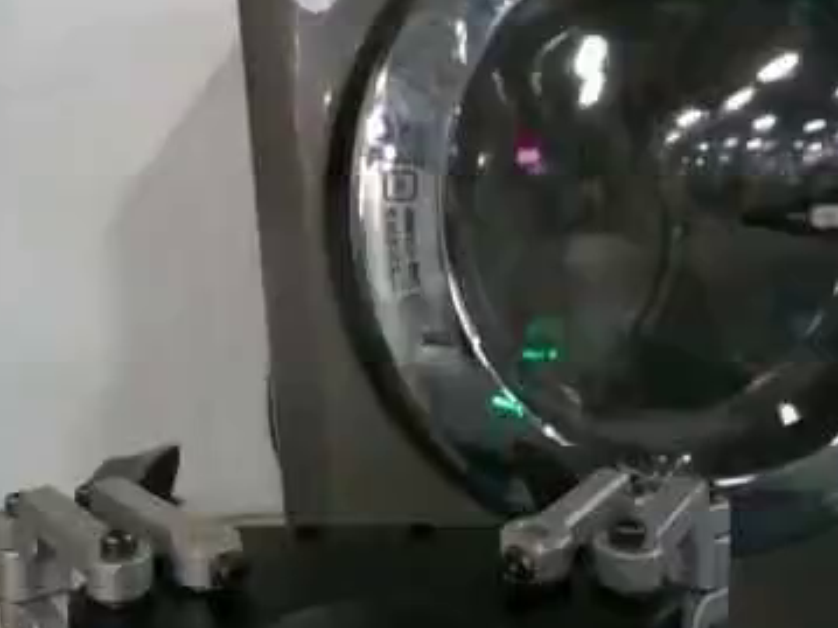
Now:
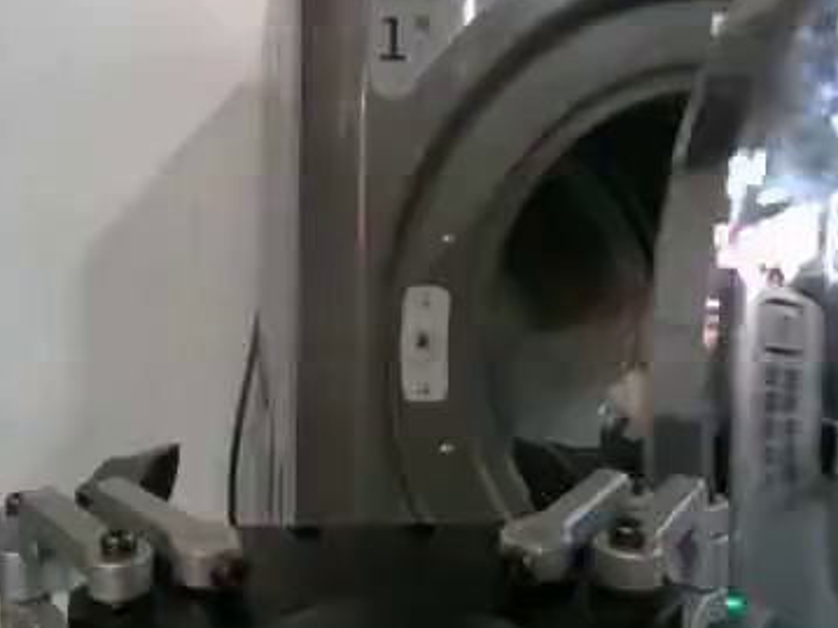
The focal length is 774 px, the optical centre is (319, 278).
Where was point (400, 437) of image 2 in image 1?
[357, 318]
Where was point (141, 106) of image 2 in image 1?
[150, 67]
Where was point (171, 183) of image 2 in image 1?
[186, 136]
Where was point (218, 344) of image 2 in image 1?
[245, 283]
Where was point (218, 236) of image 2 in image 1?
[235, 182]
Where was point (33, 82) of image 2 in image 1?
[50, 58]
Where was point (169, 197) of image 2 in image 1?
[185, 150]
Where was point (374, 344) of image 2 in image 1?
[325, 237]
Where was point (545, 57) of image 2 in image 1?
out of view
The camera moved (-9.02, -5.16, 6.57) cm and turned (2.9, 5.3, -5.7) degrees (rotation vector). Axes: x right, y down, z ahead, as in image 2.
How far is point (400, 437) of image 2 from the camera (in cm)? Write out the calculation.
In image 1: (357, 318)
Lens distortion: small
Corrected for the turn = (357, 318) rotated by (-2.9, -5.3, 5.7) degrees = (279, 357)
Disparity in x = 279 - 400 = -121 px
Pixels from centre = 279 - 319 = -40 px
Depth = (focal length · move right - pixels from centre · move ahead) / disparity = (774 · (-9.02) - (-40) · 6.57) / (-121) = (-6981.48 - (-262.8)) / (-121) = -6718.68 / (-121) = 55.5 cm
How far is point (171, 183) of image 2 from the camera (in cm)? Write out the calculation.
In image 1: (186, 136)
Lens distortion: small
Corrected for the turn = (186, 136) rotated by (-2.9, -5.3, 5.7) degrees = (126, 158)
Disparity in x = 126 - 171 = -45 px
Pixels from centre = 126 - 319 = -193 px
Depth = (focal length · move right - pixels from centre · move ahead) / disparity = (774 · (-9.02) - (-193) · 6.57) / (-45) = (-6981.48 - (-1268.01)) / (-45) = -5713.47 / (-45) = 127.0 cm
